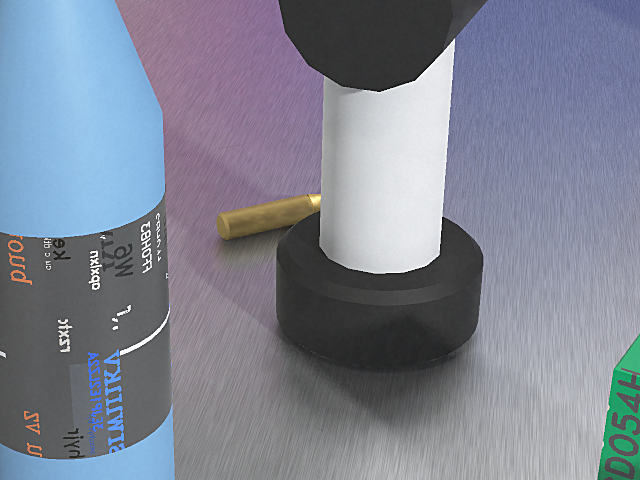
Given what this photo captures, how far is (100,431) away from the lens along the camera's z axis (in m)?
0.40

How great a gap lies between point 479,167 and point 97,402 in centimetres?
34.2

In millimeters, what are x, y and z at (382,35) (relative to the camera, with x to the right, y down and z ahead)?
(22, -70, 466)

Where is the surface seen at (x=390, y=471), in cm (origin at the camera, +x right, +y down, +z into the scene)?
(2.4, 8.0, 46.9)

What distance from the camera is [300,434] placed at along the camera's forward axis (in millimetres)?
487

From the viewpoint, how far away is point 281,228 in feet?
2.07

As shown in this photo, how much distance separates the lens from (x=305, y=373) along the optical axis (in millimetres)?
522

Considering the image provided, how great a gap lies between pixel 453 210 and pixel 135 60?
29.9cm

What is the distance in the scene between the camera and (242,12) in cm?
90.8

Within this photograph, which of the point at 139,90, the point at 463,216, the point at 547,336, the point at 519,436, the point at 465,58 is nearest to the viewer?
the point at 139,90

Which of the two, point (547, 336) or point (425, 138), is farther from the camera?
point (547, 336)

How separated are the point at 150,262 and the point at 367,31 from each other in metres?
0.13

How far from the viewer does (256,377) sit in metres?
0.52

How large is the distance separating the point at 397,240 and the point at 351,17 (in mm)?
93

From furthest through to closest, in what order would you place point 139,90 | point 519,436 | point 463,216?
point 463,216
point 519,436
point 139,90

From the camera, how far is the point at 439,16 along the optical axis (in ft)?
1.50

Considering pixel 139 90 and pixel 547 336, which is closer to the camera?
pixel 139 90

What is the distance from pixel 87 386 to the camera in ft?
1.30

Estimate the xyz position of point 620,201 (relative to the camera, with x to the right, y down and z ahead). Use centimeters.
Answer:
(14.7, -1.9, 66.4)

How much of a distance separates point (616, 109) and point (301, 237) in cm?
29.3

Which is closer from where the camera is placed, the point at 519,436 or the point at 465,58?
the point at 519,436

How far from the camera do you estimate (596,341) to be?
54.8cm

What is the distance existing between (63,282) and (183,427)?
0.13m
